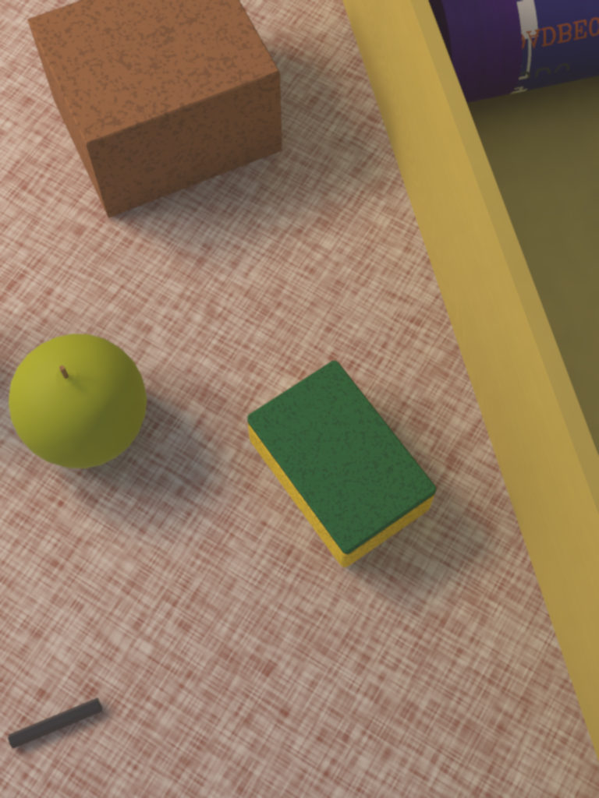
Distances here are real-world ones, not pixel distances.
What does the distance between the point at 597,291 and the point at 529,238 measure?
4.9 centimetres

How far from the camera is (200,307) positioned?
606 mm

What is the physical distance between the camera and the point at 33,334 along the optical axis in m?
0.599

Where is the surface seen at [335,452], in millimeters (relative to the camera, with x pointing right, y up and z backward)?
(18, -26, -538)

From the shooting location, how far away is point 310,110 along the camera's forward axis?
656 mm

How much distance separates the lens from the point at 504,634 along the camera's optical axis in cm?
53.7

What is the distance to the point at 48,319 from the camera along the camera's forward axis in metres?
0.603

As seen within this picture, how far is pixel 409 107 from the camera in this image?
583 millimetres

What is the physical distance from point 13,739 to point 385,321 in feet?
0.942

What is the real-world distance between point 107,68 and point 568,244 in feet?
0.891

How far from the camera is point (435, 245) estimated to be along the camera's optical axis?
23.47 inches

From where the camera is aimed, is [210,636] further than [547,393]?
Yes

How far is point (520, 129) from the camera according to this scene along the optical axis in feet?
2.122

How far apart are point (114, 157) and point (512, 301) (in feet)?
0.760

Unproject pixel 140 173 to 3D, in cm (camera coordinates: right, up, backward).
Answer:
(-8.8, 12.5, -60.3)

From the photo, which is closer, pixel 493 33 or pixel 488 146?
pixel 493 33

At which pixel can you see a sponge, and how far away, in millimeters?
(340, 463), 535 millimeters

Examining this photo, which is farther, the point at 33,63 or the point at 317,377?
the point at 33,63
